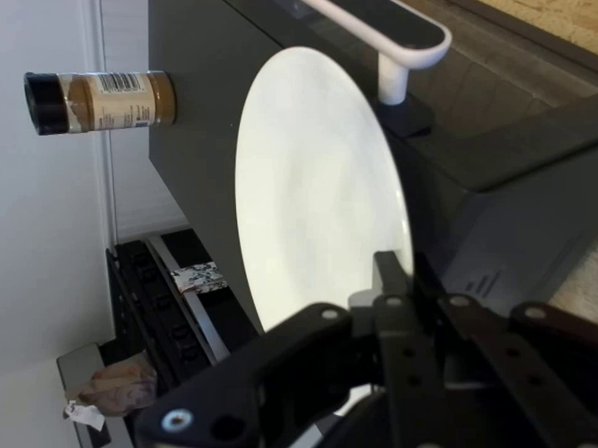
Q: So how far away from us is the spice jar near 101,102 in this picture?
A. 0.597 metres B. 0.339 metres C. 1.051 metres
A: B.
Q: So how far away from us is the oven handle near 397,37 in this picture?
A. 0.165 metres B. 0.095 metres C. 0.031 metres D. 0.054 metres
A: A.
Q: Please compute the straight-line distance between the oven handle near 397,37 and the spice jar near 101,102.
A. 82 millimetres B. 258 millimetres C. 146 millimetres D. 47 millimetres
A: B.
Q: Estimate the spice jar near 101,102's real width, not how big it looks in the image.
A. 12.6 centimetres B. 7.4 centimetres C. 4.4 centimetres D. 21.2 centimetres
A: C.
